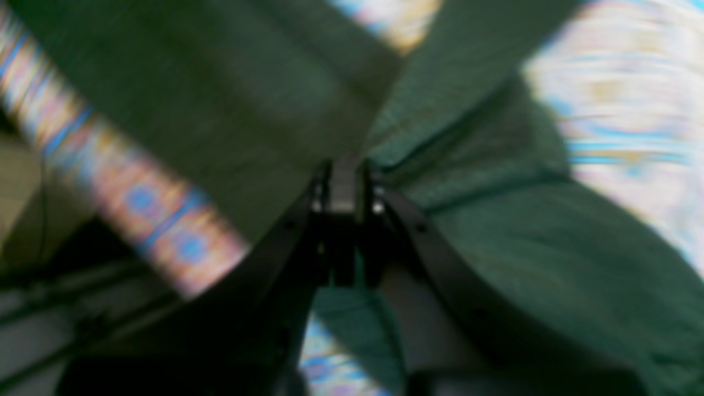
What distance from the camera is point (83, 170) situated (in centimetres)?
18.5

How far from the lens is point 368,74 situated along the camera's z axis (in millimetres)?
167

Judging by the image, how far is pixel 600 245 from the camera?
15.6 cm

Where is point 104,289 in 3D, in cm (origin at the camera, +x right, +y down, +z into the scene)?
(-16.0, 5.9, 19.3)

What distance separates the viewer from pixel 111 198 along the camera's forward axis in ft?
0.603

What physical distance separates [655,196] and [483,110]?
4.47 inches

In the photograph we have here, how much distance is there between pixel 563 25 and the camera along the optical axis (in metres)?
0.171

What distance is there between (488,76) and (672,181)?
12.4 centimetres

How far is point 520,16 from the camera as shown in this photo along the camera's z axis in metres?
0.166

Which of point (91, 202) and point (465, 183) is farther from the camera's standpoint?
point (91, 202)

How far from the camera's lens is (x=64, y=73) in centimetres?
18.5

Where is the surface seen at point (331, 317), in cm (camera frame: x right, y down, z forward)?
(-1.2, 6.5, 16.5)

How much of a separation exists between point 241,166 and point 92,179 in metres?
0.103

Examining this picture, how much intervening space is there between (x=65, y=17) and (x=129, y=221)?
0.135m

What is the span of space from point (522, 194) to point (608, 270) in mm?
59

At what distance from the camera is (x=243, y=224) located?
0.166 meters

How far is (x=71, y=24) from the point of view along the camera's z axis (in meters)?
0.185

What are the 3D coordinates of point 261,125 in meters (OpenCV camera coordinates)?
(-0.050, -0.040, 0.164)

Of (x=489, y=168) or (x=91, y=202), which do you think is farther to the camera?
(x=91, y=202)

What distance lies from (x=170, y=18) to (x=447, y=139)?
0.181 metres
